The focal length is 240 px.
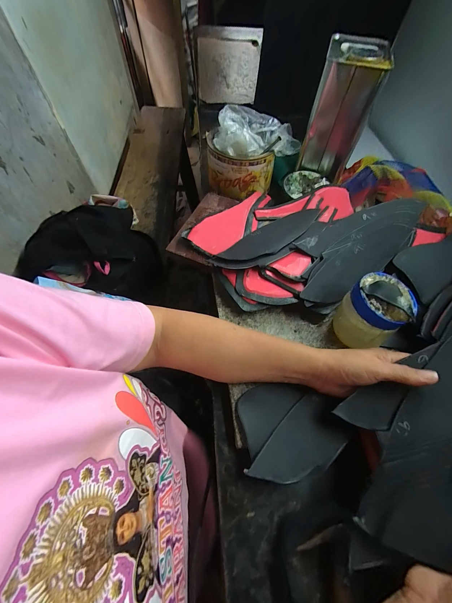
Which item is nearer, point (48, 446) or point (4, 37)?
point (48, 446)

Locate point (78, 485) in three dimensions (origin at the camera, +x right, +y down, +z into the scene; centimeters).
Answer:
(-11.3, 14.1, 18.0)

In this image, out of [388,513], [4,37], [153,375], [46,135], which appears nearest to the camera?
[388,513]

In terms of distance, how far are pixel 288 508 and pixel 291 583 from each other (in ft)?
0.199

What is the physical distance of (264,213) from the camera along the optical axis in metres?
0.458

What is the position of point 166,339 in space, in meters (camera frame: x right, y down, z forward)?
(-0.077, 0.049, 0.305)

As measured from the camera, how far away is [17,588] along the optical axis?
13.0 cm

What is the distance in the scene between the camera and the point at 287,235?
40.6cm

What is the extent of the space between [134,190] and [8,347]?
929 millimetres

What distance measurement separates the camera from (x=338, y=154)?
52.9 cm

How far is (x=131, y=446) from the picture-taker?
0.232m

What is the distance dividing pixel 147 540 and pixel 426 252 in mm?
526

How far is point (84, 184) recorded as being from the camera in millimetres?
881

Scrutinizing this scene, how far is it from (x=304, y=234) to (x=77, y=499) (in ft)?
1.412

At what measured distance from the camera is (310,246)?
1.294 feet

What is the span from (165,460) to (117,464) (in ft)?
0.284

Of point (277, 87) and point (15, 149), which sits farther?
point (277, 87)

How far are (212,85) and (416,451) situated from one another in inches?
42.24

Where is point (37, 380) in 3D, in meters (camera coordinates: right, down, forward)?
(-0.141, 0.059, 0.176)

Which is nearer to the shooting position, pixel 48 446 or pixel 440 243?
pixel 48 446

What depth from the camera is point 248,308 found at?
1.204ft

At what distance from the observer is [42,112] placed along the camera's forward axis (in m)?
0.700

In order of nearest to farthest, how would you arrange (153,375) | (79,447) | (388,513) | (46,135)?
1. (79,447)
2. (388,513)
3. (153,375)
4. (46,135)
